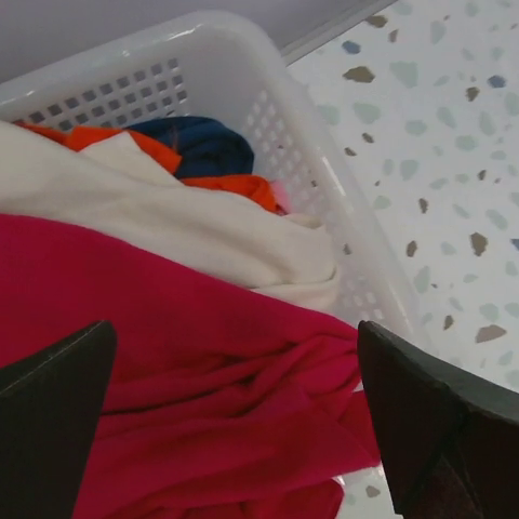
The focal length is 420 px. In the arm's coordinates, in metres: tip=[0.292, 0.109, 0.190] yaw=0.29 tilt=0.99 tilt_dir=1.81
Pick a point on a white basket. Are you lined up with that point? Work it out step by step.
White basket: at (209, 64)
Spot straight below the gripper: (229, 330)
Gap right in the image: about -0.015 m
Gap up in the image: about 0.158 m
Image right, in the arm's axes = (cos(yaw), sin(yaw)) = (cos(0.29), sin(0.29)) = (0.958, 0.286)
Image up, in the arm's axes = (-sin(yaw), cos(yaw)) = (-0.286, 0.958)
Move = gap right * image right + gap up * image up = -0.015 * (0.958, 0.286) + 0.158 * (-0.286, 0.958) = (-0.060, 0.147) m
Target = tip + move = (0.292, 0.109) + (-0.060, 0.147) = (0.232, 0.256) m
Distance to move = sqrt((-0.060)^2 + 0.147^2) = 0.159 m
Lined up (within 0.02 m)? 0.159 >= 0.02, so no
